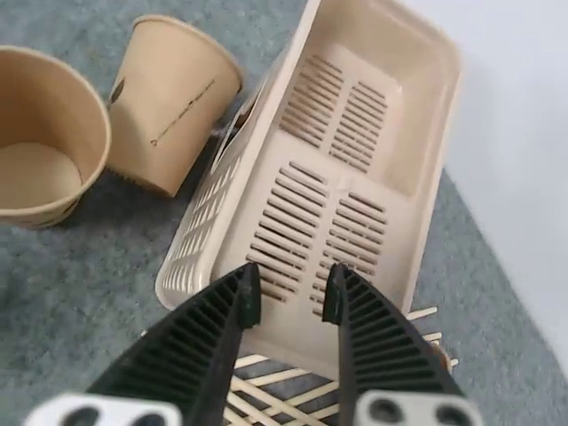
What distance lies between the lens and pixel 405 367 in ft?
0.290

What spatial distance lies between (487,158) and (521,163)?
0.087 ft

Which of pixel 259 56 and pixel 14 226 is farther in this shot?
pixel 259 56

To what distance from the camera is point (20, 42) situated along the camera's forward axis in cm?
27.0

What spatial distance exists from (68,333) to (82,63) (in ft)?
0.583

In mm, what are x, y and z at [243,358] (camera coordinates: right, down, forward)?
(-25, 101, 276)

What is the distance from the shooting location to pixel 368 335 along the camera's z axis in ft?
0.322

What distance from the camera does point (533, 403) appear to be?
1.201 ft

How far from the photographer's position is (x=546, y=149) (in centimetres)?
31.5

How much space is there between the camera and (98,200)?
0.261 metres

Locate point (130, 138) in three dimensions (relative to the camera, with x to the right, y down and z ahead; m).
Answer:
(-0.076, -0.036, 0.203)

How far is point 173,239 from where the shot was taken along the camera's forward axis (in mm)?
268

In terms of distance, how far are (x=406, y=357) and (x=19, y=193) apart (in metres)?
0.247

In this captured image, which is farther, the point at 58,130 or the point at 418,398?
the point at 58,130

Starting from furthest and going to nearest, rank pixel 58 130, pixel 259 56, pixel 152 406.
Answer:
pixel 259 56, pixel 58 130, pixel 152 406

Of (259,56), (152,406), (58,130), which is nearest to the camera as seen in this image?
(152,406)

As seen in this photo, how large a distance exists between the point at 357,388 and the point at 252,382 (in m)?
0.210

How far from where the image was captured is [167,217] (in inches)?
10.82

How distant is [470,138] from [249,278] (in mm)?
303

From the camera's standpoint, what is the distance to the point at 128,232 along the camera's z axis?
264mm

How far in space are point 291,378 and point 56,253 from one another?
176 millimetres

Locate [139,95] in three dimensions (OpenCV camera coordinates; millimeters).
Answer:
(-71, -58, 204)

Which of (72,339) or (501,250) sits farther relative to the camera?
(501,250)
